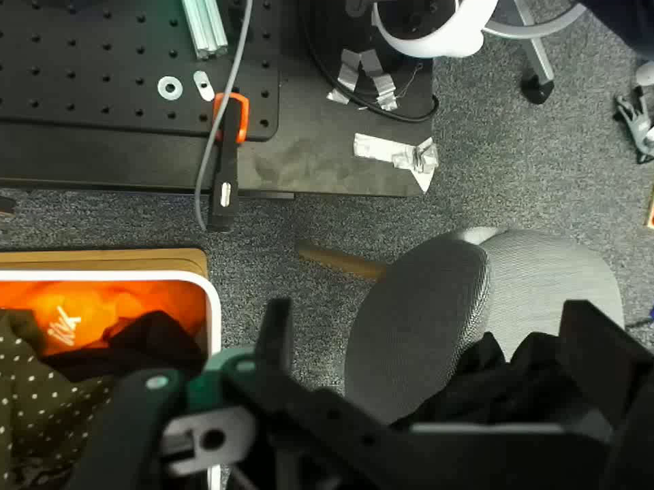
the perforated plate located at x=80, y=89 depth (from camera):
40.3 centimetres
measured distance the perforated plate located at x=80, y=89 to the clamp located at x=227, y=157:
12.9 centimetres
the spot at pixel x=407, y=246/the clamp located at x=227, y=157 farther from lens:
the spot at pixel x=407, y=246
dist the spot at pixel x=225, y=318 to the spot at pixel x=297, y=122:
81.7 centimetres
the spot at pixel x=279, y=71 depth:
44.6 centimetres
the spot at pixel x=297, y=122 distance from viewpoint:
45.0 centimetres
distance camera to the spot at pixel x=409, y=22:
36.3 centimetres
